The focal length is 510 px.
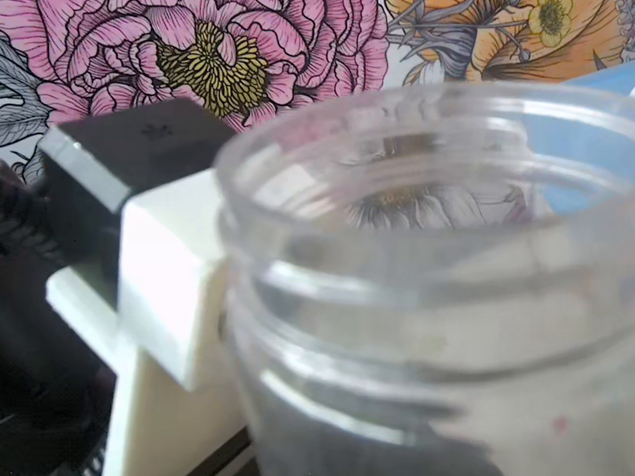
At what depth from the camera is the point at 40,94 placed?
0.539 meters

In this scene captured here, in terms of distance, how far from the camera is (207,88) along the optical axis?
54.5 cm

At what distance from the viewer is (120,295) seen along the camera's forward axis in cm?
10.5

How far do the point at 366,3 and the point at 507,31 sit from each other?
161 mm

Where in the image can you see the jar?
[452, 300]

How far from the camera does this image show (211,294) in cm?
9.2

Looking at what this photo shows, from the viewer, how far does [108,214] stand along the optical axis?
10.3 centimetres

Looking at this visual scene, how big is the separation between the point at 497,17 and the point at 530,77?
0.082 metres

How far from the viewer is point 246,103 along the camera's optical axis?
1.823 ft

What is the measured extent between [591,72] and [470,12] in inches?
7.10

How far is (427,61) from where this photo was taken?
1.789ft

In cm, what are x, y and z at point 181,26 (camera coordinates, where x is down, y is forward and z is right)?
(-18.4, 51.6, -11.8)

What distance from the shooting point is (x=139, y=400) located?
0.114m

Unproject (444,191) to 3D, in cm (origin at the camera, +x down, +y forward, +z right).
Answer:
(-0.8, 9.9, 2.5)
